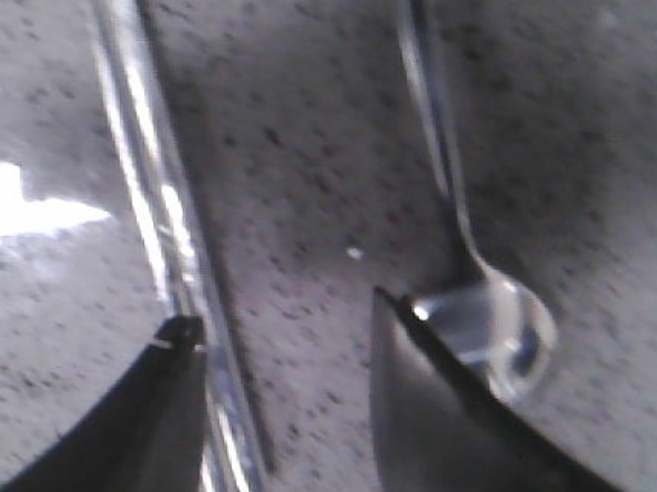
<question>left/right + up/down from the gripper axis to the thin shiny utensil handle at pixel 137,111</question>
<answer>Go 0.032 meters to the left and 0.026 meters up.</answer>
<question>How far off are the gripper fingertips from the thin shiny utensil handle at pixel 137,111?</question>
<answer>Close to 0.066 meters.</answer>
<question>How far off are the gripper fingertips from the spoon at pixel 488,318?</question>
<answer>Close to 0.065 meters.</answer>
